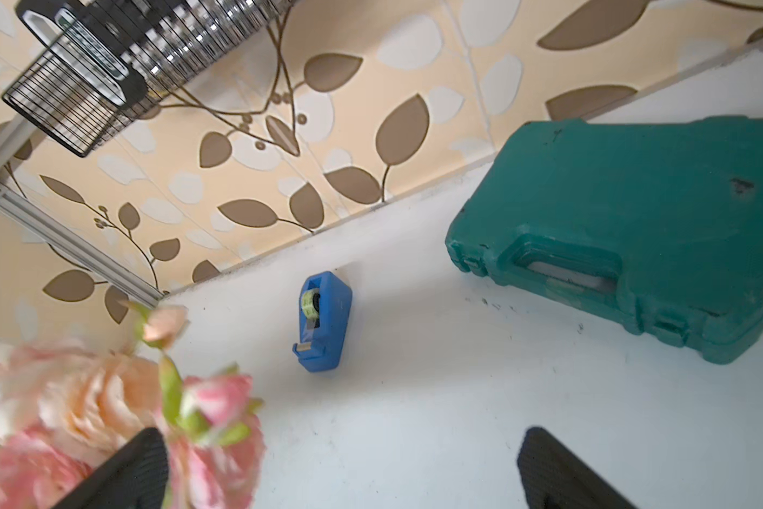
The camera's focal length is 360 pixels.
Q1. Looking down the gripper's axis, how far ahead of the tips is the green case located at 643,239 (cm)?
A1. Roughly 19.6 centimetres.

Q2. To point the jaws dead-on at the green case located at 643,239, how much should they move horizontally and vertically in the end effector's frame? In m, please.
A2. It's 0.236 metres to the right and 0.037 metres down in the gripper's frame.

